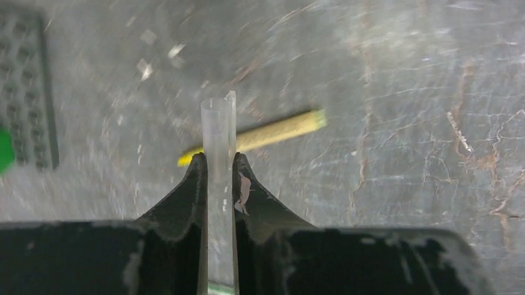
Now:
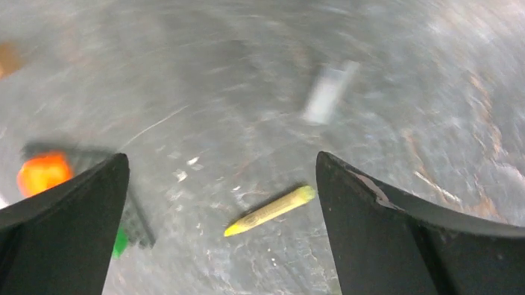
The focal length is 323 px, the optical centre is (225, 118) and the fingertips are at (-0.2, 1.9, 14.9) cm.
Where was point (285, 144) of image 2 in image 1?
[320, 49]
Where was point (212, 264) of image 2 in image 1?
[136, 204]
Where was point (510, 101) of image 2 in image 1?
out of view
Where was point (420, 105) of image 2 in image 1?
[503, 30]
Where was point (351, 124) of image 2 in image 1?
[414, 39]
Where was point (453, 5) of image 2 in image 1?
out of view
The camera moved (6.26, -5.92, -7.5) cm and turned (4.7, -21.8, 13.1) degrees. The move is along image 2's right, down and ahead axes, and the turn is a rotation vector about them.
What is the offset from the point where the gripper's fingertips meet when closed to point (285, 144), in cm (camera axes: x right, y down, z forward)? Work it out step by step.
In image 1: (320, 49)
Lens distortion: small
Without the rotation = (320, 49) rotated by (-4.7, 21.8, -13.1) degrees = (454, 26)
Parallax in x = 454 - 285 = 169 px
Pixels from centre = 454 - 225 = 229 px
Depth = (focal length * move right - pixels from centre * move ahead) / parallax = (323 * 6.26 - 229 * (-7.5)) / 169 = (2021.98 - (-1717.5)) / 169 = 3739.48 / 169 = 22.1 cm
Right of the camera = (x - centre x) * depth / focal length = (285 - 225) * 22.1 / 323 = 4.1 cm
Down from the camera = (y - centre y) * depth / focal length = (144 - 118) * 22.1 / 323 = 1.8 cm
From the fingertips = (right, down, depth) - fingertips = (4.1, 1.8, 22.1) - (-0.2, 1.9, 14.9) = (4.3, -0.1, 7.2) cm
Between the fingers? no
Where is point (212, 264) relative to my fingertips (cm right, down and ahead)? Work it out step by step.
In image 1: (136, 204)
Lens distortion: small
Without the rotation = (136, 204) rotated by (-4.7, 21.8, -13.1) degrees = (285, 235)
Parallax in x = 285 - 212 = 73 px
Pixels from centre = 285 - 225 = 60 px
Depth = (focal length * move right - pixels from centre * move ahead) / parallax = (323 * 6.26 - 60 * (-7.5)) / 73 = (2021.98 - (-450)) / 73 = 2471.98 / 73 = 33.9 cm
Right of the camera = (x - centre x) * depth / focal length = (212 - 225) * 33.9 / 323 = -1.4 cm
Down from the camera = (y - centre y) * depth / focal length = (264 - 118) * 33.9 / 323 = 15.3 cm
From the fingertips = (right, down, depth) - fingertips = (-1.4, 15.3, 33.9) - (-0.2, 1.9, 14.9) = (-1.2, 13.4, 19.0) cm
Between the fingers? no
